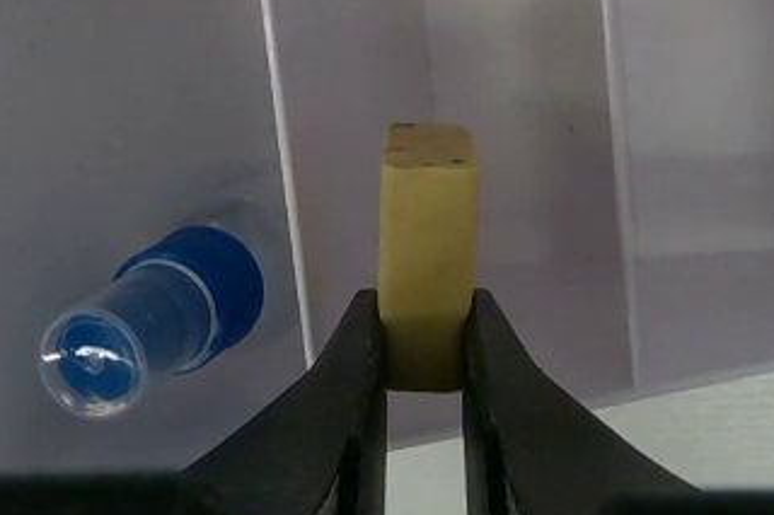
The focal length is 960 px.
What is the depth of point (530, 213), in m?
0.252
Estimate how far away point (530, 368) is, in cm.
10.9
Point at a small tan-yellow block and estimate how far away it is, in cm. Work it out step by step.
Pixel: (426, 274)
Edges: (423, 390), (431, 125)
Apparent size = sqrt((431 - 423)^2 + (390 - 125)^2) = 265 px
Physical size ≈ 3.7 cm
Depth = focal length * physical size / apparent size = 960 * 3.7 / 265 = 13.4 cm
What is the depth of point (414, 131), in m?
0.137
